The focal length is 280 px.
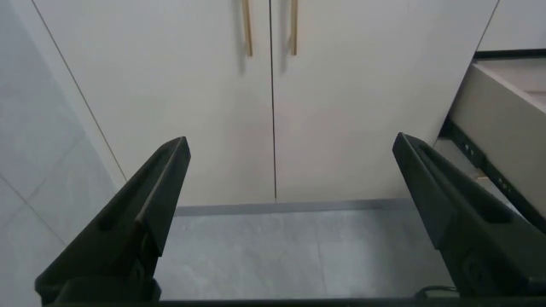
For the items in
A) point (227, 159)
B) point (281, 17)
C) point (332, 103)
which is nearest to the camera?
point (281, 17)

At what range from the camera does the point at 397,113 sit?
632 millimetres

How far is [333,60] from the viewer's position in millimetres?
549

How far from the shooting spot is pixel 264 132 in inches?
26.13

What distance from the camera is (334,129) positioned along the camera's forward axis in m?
0.659

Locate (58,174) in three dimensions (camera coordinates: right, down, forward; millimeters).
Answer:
(-438, 38, 568)

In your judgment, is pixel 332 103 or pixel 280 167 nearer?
pixel 332 103

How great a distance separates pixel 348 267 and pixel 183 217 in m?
0.536

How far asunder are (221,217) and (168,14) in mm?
620

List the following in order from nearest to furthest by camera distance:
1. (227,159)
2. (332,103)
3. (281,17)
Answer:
(281,17) → (332,103) → (227,159)

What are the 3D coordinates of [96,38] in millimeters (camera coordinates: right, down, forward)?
(-325, -218, 514)

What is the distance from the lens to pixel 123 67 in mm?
551

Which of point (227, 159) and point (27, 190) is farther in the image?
point (227, 159)

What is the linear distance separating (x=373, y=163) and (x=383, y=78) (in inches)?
9.50

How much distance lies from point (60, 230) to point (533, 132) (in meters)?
0.889

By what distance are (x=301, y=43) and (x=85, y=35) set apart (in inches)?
15.77

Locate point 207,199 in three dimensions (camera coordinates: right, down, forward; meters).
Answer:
(-0.185, 0.125, 0.810)

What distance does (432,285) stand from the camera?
29.22 inches

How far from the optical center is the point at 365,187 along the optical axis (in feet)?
2.600

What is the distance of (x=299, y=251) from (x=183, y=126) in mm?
485

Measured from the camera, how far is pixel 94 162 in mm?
676

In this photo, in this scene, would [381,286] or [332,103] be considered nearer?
[332,103]

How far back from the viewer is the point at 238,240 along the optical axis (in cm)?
85.1
